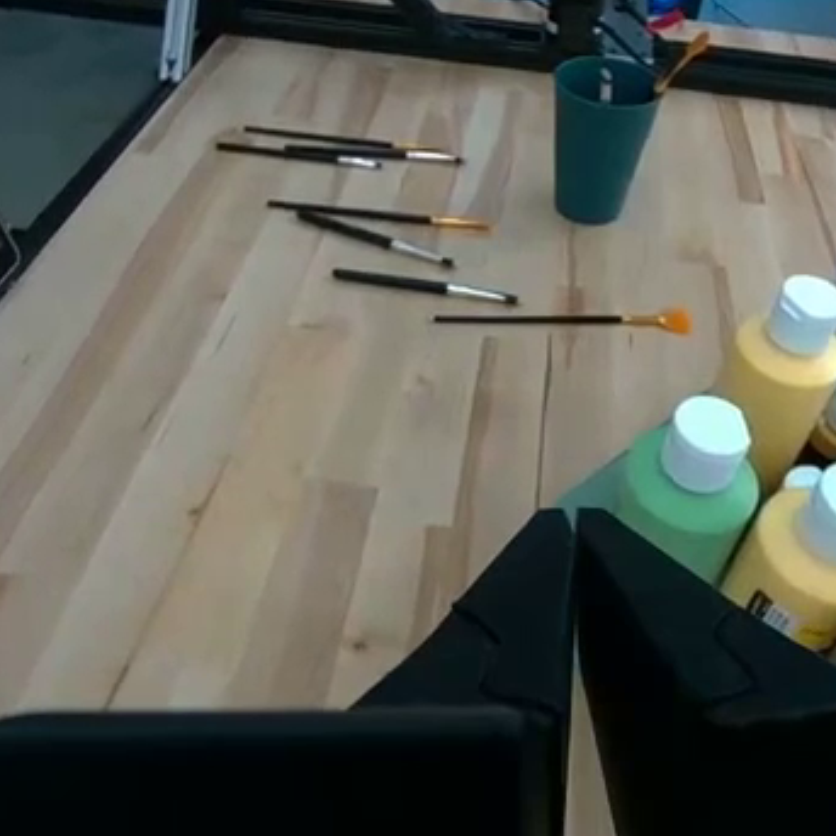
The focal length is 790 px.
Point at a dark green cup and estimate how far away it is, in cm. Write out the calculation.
Position in the image: (601, 130)
Endpoints: (555, 139), (645, 139)
Apparent size = 645 − 555 = 90 px
True size ≈ 6.6 cm
Depth = focal length × true size / apparent size = 790 × 6.6 / 90 = 57.9 cm
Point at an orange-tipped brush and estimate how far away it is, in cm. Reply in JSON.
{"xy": [671, 319], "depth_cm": 55.7}
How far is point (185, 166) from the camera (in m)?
0.635
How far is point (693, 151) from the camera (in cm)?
71.9
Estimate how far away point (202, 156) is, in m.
0.645
